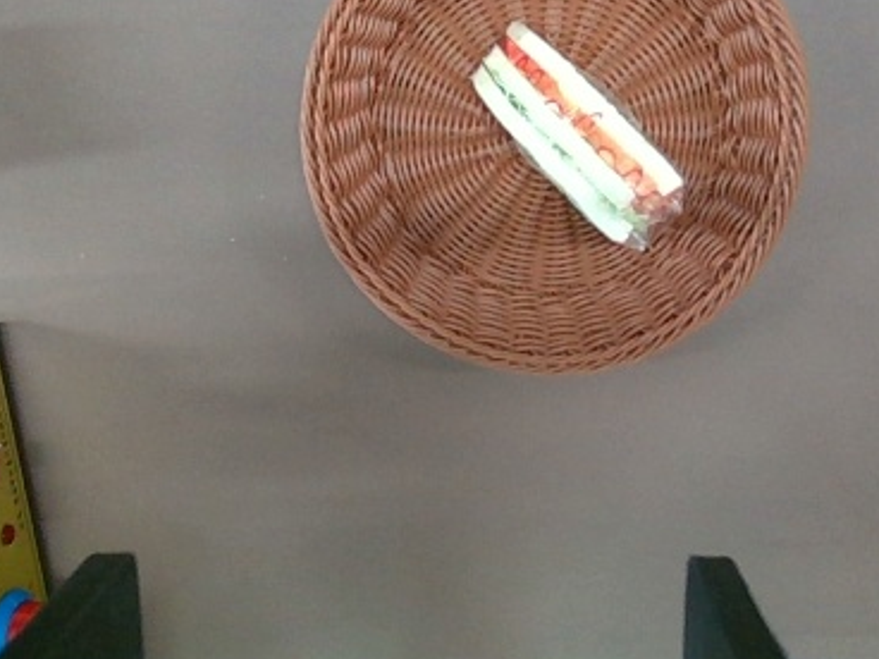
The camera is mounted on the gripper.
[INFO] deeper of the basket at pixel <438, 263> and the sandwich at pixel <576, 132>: basket
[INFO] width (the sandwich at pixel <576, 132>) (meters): 0.054
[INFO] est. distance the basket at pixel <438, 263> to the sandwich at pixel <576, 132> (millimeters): 147
